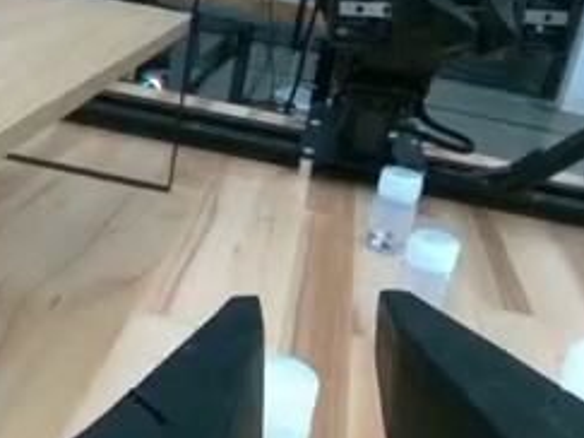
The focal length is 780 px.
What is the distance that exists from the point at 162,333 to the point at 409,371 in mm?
374

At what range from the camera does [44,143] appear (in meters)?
0.696

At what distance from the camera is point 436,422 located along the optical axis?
0.081 meters

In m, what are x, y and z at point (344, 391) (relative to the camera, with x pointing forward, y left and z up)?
(0.435, -0.028, -0.094)

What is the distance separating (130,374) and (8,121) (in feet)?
0.549

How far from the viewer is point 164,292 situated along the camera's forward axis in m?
0.493

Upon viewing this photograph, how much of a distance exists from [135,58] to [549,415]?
413 millimetres

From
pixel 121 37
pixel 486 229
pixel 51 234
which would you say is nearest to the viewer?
pixel 121 37

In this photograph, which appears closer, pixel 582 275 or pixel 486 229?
pixel 582 275

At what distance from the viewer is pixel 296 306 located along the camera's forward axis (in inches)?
20.16

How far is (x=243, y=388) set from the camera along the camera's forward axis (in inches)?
3.04

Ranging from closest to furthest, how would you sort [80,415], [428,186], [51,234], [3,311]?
[80,415]
[3,311]
[51,234]
[428,186]

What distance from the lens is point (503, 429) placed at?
0.068 meters

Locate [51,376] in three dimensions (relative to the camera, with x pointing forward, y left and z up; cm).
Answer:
(39.2, 12.3, -8.0)

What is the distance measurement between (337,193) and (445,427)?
2.110ft

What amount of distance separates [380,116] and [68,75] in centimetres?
42.8

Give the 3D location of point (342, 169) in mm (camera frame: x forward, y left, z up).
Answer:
(759, -48, 48)

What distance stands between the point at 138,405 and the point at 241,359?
0.046 feet

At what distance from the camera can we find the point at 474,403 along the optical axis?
0.073 metres

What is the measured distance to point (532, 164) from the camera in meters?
0.776

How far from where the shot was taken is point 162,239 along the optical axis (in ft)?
1.849

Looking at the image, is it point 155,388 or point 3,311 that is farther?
point 3,311

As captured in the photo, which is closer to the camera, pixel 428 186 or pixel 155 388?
pixel 155 388
